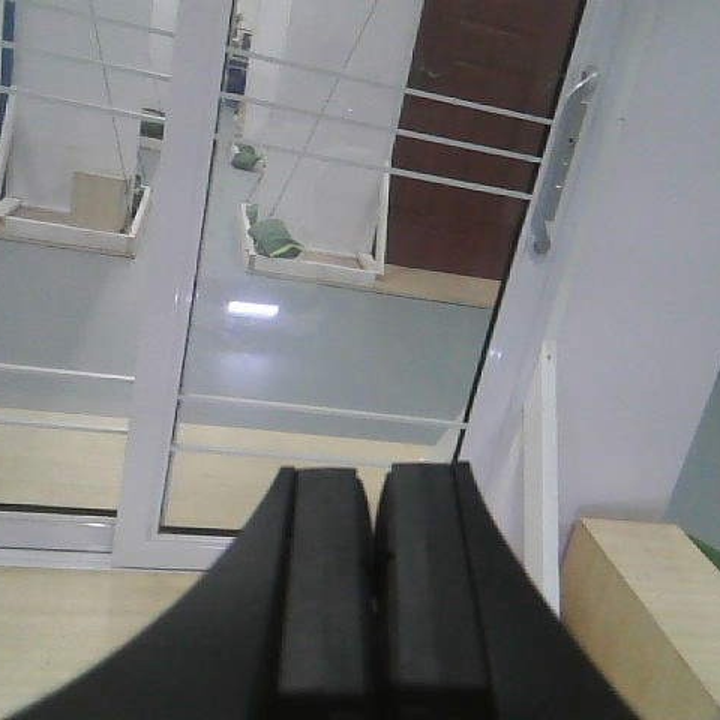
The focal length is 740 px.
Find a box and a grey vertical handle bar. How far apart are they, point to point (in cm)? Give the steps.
Box: pixel (666, 629), depth ≈ 126.0 cm
Grey vertical handle bar: pixel (570, 119), depth ≈ 130.5 cm
Gap across the image ≈ 88.8 cm
Depth gap = 130.5 − 126.0 = 4.5 cm
Total distance = √(gap across the image² + depth gap²) = √(88.8² + 4.5²) = 88.9 cm
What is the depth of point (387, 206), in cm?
130.3
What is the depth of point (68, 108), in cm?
117.6
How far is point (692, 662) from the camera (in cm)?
119.6
